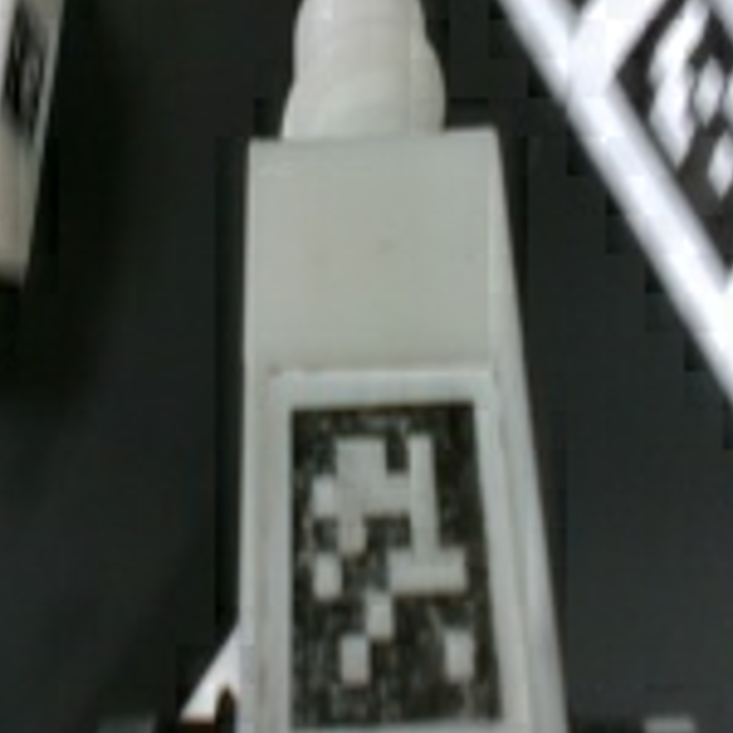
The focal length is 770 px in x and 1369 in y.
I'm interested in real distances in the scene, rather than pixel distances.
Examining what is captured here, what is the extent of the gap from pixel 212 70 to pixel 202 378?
5.3 centimetres

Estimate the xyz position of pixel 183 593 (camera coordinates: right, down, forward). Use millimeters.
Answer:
(-53, 37, 219)

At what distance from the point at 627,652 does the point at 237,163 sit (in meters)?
0.14

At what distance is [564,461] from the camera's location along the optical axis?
0.727 feet

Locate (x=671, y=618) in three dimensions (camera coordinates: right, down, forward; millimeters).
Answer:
(85, 39, 218)

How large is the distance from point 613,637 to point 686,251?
2.60 inches

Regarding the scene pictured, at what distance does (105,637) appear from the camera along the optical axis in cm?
21.9

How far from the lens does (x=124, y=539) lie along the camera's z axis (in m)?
0.22

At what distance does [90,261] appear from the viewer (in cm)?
22.8

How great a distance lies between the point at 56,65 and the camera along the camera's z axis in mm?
233

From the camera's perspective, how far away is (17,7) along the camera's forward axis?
21.3 centimetres

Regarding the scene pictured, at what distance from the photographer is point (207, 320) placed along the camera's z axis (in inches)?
8.90

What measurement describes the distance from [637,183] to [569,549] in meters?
0.06

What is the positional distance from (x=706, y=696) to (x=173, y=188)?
172 mm

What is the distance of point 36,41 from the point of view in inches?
8.77

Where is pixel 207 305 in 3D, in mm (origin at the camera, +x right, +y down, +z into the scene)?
(-47, -10, 226)

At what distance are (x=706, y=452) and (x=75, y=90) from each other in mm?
194

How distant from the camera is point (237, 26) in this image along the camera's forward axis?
23.4 centimetres
